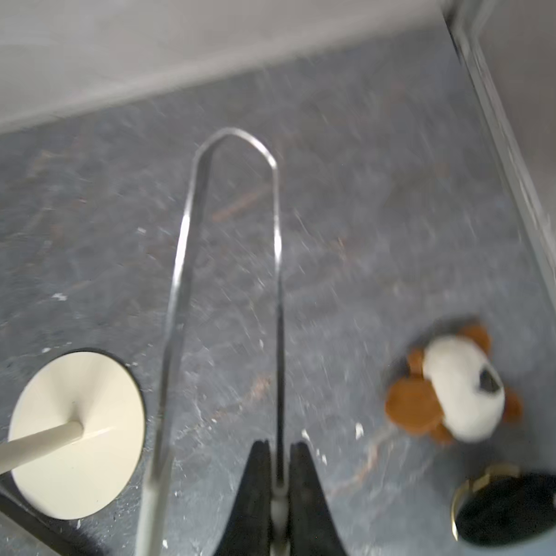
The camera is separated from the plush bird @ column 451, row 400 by 24.7 centimeters.
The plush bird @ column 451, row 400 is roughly 9.1 centimeters across.
